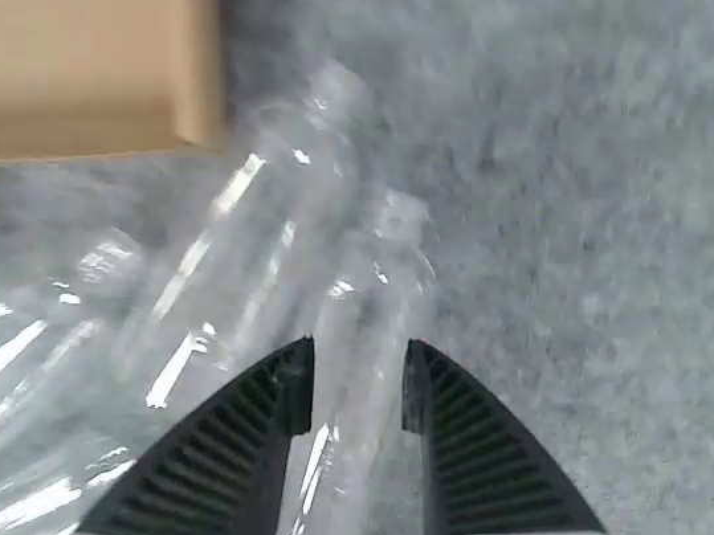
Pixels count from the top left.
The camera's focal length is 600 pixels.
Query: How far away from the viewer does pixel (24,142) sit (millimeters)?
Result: It's about 199 mm away.
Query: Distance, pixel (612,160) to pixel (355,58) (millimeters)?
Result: The distance is about 99 mm.
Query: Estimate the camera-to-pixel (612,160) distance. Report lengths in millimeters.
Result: That's 217 mm.
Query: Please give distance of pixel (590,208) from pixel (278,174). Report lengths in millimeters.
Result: Just about 113 mm.
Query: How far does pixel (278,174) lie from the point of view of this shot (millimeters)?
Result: Roughly 210 mm from the viewpoint.
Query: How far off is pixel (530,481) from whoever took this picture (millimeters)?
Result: That's 90 mm.
